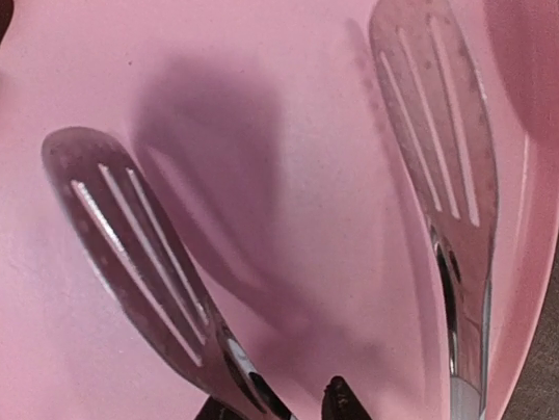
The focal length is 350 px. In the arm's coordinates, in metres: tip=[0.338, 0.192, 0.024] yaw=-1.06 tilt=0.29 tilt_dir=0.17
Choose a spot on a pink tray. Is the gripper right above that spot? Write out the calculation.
Pink tray: at (223, 66)
Where the gripper would land: (278, 372)
Offset right in the picture ≈ -0.012 m
Offset up in the picture ≈ 0.091 m
Picture right, in the arm's axes = (cos(yaw), sin(yaw)) = (cos(-1.06), sin(-1.06)) = (0.489, -0.872)
Picture up, in the arm's axes = (-sin(yaw), cos(yaw)) = (0.872, 0.489)
Move = offset right × picture right + offset up × picture up = -0.012 × (0.489, -0.872) + 0.091 × (0.872, 0.489) = (0.073, 0.055) m
Target = tip + move = (0.338, 0.192) + (0.073, 0.055) = (0.411, 0.247) m
Length of the move = √(0.073² + 0.055²) = 0.091 m
Lined up (within 0.02 m)? 0.091 ≥ 0.02, so no
